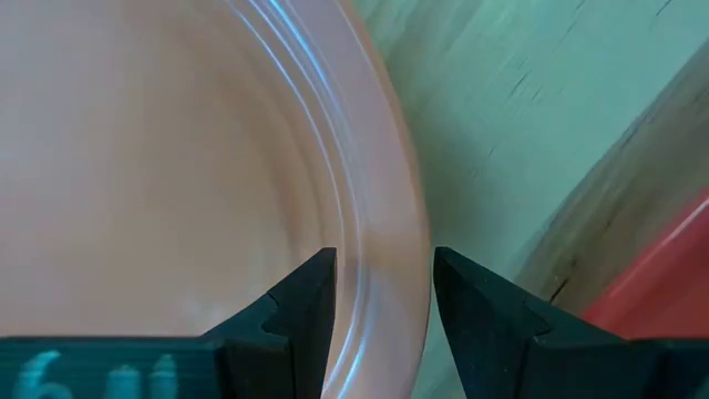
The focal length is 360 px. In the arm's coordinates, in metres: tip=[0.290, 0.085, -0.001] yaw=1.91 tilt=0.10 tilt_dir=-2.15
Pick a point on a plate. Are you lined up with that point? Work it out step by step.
Plate: at (207, 154)
Going straight down, the gripper lands at: (390, 263)
Gap right in the picture ≈ -0.059 m
Gap up in the picture ≈ 0.031 m
Picture right, in the arm's axes = (cos(yaw), sin(yaw)) = (cos(1.91), sin(1.91)) = (-0.333, 0.943)
Picture up, in the arm's axes = (-sin(yaw), cos(yaw)) = (-0.943, -0.333)
Move = gap right × picture right + gap up × picture up = -0.059 × (-0.333, 0.943) + 0.031 × (-0.943, -0.333) = (-0.010, -0.066) m
New position = tip + move = (0.290, 0.085) + (-0.010, -0.066) = (0.280, 0.019) m
Distance to move = √((-0.010)² + (-0.066)²) = 0.067 m
Lined up (within 0.02 m)? 0.067 ≥ 0.02, so no
